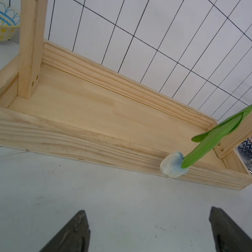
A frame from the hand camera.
**What is the distance between the camera and the white-bluish flower at 173,167? Use a full sentence.**
The camera is separated from the white-bluish flower at 173,167 by 0.248 m.

**Does the white-bluish flower at 173,167 appear on the left or right relative to the tool tip? Use a full sentence.**
Relative to the end effector, the white-bluish flower at 173,167 falls on the right.

